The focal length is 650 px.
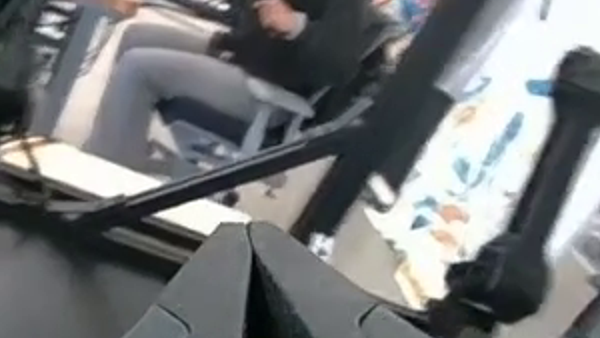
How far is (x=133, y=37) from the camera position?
2.13 meters

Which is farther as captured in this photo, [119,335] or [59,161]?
[59,161]

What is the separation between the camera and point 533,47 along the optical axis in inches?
124.59

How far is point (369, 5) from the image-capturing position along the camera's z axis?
2171 millimetres

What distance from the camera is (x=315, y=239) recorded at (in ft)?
2.31

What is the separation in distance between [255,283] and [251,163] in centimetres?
57.8

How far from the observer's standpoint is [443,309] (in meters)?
0.85

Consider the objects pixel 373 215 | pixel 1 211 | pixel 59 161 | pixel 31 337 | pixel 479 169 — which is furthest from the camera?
pixel 373 215

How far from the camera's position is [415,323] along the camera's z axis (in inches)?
34.20

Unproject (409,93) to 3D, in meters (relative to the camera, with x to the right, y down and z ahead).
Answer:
(0.102, -0.074, 0.646)

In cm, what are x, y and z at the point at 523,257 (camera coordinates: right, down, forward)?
(24.5, 9.8, 77.9)

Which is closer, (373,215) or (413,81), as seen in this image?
(413,81)

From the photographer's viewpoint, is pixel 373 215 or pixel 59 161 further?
pixel 373 215

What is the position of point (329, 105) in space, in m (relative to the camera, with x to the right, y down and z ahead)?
(0.089, -0.218, 2.237)

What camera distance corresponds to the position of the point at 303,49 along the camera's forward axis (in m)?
2.05

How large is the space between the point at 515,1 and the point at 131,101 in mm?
2193

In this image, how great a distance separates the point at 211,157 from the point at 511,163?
1448 mm

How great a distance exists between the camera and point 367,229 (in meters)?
3.52

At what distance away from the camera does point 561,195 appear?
75.7cm

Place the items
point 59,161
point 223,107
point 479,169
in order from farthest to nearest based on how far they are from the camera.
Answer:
point 479,169 → point 223,107 → point 59,161

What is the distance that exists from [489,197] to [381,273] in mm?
596

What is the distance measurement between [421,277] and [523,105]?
36.06 inches
